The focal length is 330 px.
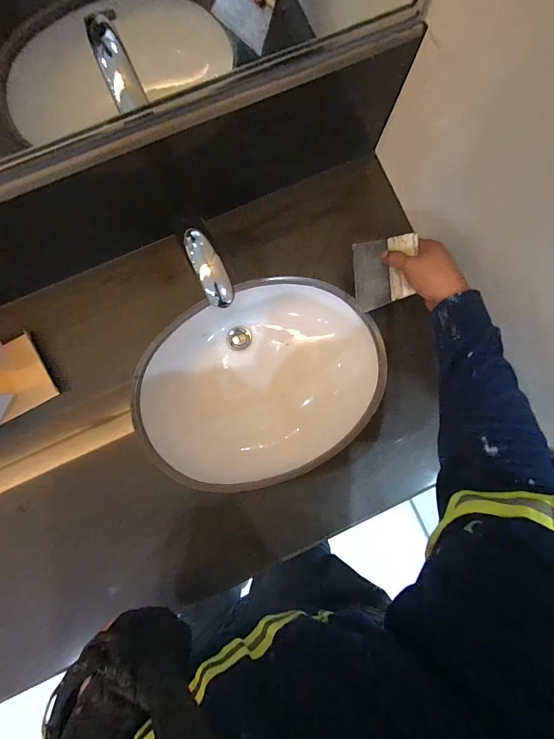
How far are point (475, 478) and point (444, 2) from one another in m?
0.526

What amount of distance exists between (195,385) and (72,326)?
25.5 cm

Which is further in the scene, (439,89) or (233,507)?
(233,507)

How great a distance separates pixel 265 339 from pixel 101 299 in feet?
1.113

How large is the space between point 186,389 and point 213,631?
43.2 centimetres

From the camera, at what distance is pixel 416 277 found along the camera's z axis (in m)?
0.425

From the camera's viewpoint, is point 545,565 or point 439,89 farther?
point 439,89

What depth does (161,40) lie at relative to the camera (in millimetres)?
605

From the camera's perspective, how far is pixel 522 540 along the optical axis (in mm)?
264

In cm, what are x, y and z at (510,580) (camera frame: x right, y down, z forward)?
(17.6, 16.0, 24.9)

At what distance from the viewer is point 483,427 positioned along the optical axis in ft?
1.153

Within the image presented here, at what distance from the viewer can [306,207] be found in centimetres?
61.5

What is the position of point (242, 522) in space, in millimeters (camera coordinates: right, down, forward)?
(-63, 282, 606)

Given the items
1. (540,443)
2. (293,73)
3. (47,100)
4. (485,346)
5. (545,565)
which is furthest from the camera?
(47,100)

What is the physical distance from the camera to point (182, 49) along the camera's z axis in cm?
61.9

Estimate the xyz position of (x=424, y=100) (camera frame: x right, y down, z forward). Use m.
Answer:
(0.203, -0.370, 0.454)

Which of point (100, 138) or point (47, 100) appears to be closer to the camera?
point (100, 138)

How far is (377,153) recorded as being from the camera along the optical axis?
1.923 feet

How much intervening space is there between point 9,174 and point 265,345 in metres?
0.504

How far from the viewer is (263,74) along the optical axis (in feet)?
1.323

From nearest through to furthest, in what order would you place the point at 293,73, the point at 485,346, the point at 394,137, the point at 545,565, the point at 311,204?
the point at 545,565
the point at 485,346
the point at 293,73
the point at 394,137
the point at 311,204

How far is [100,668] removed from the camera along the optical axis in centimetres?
31.0

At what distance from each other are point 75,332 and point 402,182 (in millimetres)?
624
